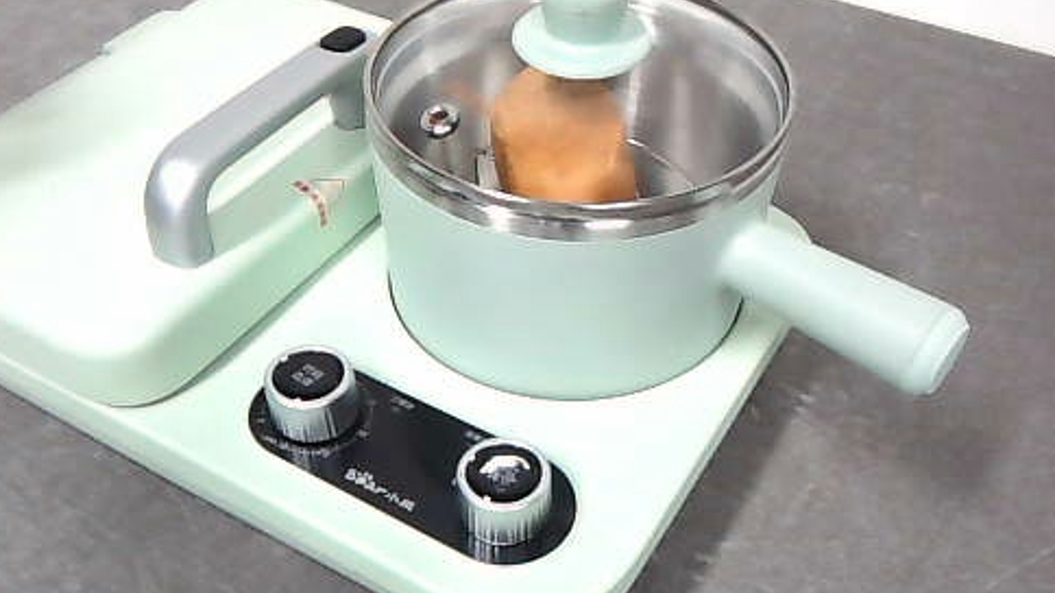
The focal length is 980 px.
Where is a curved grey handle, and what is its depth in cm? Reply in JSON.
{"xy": [182, 179], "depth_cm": 36.3}
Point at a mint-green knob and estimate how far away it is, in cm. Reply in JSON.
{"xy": [585, 33], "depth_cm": 33.5}
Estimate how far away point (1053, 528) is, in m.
0.41
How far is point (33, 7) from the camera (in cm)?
67.8
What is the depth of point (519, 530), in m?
0.34
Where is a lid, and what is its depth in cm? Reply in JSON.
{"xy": [700, 83], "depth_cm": 38.3}
